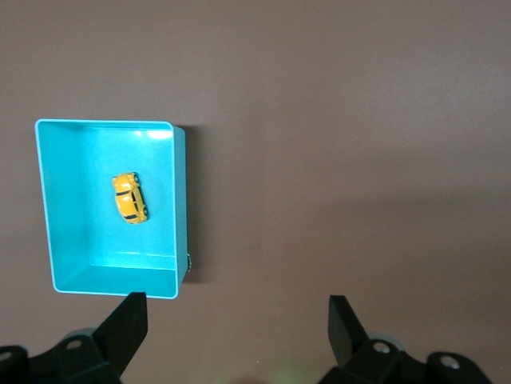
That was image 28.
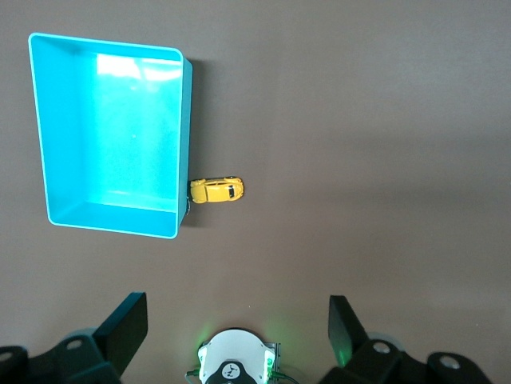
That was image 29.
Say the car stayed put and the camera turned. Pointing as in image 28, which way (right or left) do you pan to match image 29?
left
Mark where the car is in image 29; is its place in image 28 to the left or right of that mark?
left
